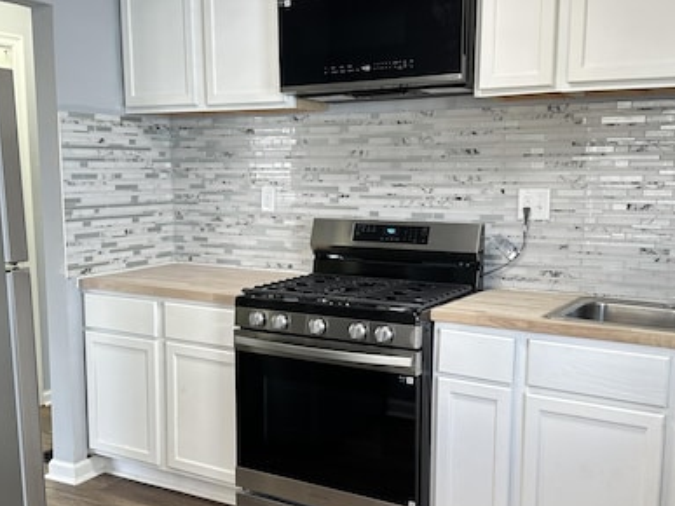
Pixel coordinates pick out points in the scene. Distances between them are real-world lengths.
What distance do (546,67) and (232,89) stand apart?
1.25 m

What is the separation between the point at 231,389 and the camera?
9.62 feet

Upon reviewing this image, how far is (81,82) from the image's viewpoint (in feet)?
10.6

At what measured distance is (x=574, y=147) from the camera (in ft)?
9.05

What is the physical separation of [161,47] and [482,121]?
4.52ft

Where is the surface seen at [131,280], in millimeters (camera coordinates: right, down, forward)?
(-845, 112, 3174)

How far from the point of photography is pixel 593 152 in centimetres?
273

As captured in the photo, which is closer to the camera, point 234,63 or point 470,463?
point 470,463

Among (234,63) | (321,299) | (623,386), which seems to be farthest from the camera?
(234,63)

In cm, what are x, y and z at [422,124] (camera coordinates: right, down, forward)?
(33, -50, 305)

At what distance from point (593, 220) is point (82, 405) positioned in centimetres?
223

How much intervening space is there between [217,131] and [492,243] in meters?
1.40

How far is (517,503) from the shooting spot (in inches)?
94.6

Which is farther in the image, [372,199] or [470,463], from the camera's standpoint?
[372,199]

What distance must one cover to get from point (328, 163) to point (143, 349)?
3.56 ft

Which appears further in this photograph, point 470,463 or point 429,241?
point 429,241

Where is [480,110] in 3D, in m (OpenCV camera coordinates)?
(0.53, -0.53, 2.92)

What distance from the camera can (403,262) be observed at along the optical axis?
119 inches

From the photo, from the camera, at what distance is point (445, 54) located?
101 inches

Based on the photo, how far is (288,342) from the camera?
2.66 meters

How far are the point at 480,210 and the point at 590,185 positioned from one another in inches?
16.2

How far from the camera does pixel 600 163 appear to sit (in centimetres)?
272

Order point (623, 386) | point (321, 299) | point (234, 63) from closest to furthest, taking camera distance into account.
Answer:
point (623, 386) → point (321, 299) → point (234, 63)
